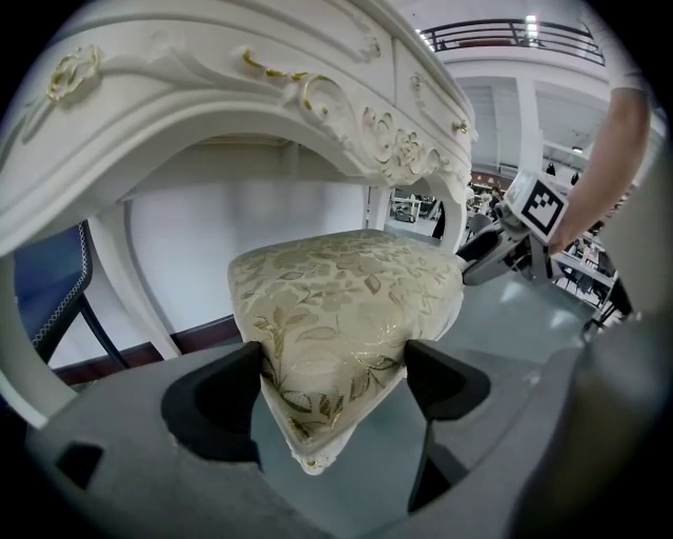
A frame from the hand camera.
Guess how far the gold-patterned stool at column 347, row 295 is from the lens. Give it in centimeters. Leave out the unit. 10.8
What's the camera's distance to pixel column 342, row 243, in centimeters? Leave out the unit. 16.7
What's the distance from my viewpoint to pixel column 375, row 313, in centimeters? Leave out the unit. 9.8
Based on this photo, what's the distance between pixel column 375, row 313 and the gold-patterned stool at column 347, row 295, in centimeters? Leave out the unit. 2.3
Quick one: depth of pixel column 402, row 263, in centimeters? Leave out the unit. 14.0
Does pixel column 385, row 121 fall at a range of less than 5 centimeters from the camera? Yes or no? No.
